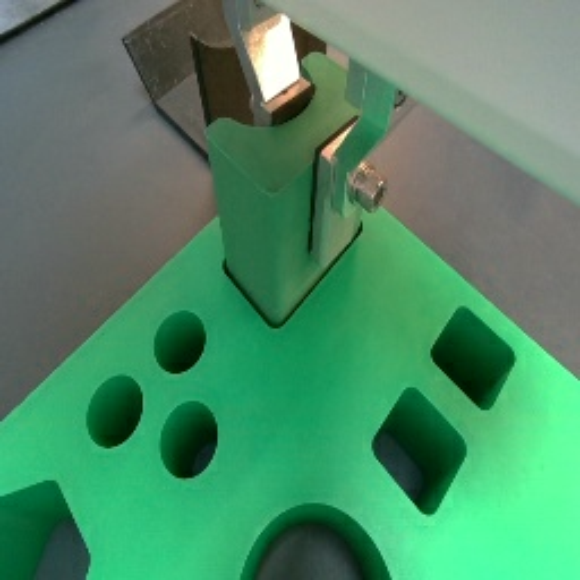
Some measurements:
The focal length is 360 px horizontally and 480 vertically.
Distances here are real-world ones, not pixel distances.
**how far between point (232, 80) and point (164, 171)
No need to be exact. Reply in plain English.**
Going straight from point (232, 80) to point (164, 171) covers 7 cm.

**i need the depth for point (128, 368)
No need to be exact. Reply in plain English.**
The distance between the lens and point (128, 368) is 14 cm.

**distance from camera to point (191, 137)? No need to be exact. Reply in plain English.**
Point (191, 137) has a depth from the camera of 27 cm.

**Of the two, point (413, 406) and point (567, 288), which is closest to the camera? Reply in plain English.**
Comparing point (413, 406) with point (567, 288), the nearer to the camera is point (413, 406).

**Point (91, 69) — depth? No need to be exact. Reply in plain English.**
Measured from the camera, point (91, 69) is 31 cm away.

**Straight-line distance, point (128, 368) to point (191, 137)? No need to be exact. Reply in plain English.**
The straight-line distance between point (128, 368) and point (191, 137) is 17 cm.

**Could you tell me how far apart point (567, 288) and point (413, 406) really are? No need to be exact. Reply in plain English.**
The estimated distance from point (413, 406) to point (567, 288) is 14 cm.

